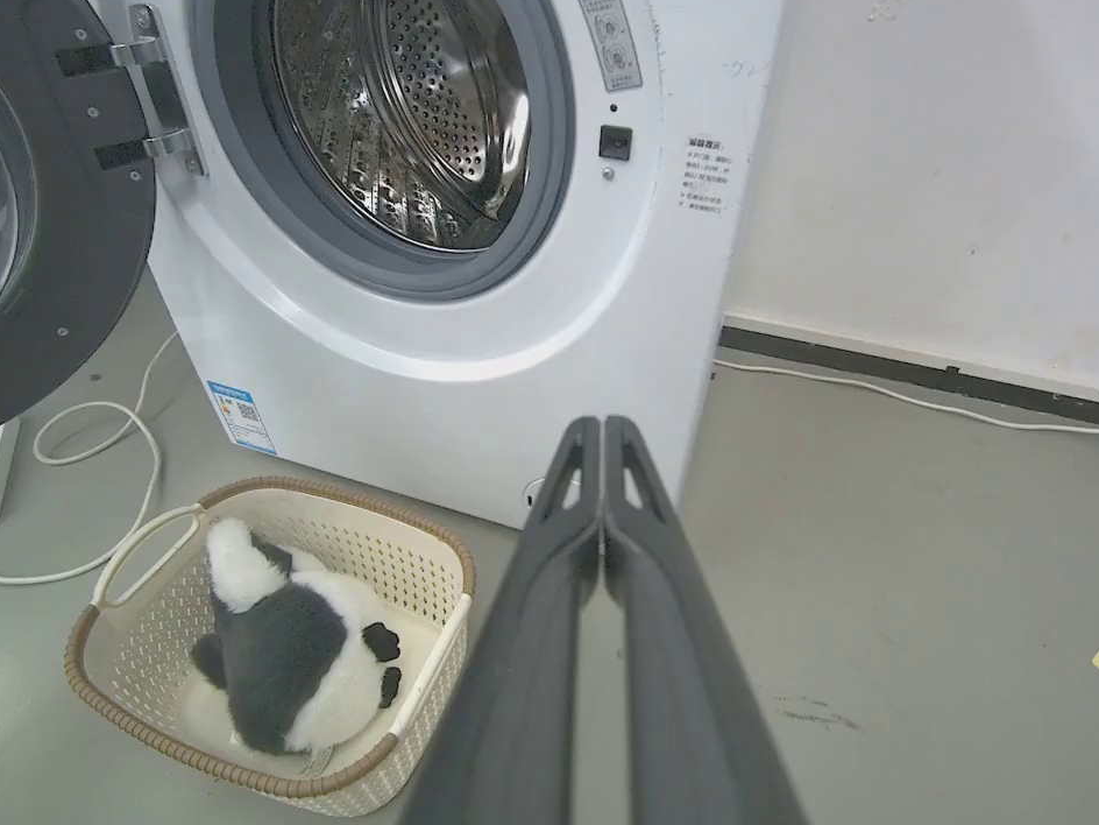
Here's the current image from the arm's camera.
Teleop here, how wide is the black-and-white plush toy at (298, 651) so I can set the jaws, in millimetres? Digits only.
168
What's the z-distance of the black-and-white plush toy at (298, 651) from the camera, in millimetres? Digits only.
468
